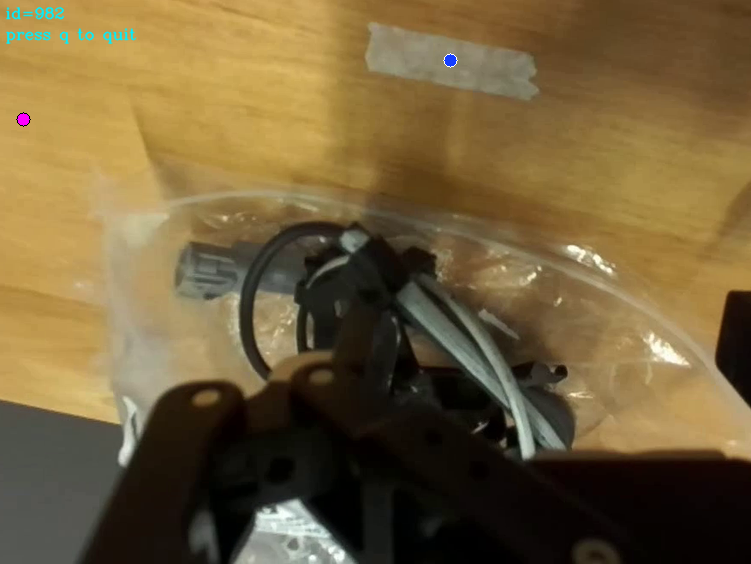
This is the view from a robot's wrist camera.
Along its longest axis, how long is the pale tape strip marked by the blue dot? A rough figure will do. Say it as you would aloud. thirty-nine millimetres
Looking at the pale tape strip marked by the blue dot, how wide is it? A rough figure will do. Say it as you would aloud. twelve millimetres
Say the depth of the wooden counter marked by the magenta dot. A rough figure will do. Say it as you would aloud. one hundred eighty-three millimetres
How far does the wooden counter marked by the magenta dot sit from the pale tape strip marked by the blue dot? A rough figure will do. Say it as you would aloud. one hundred thirty millimetres
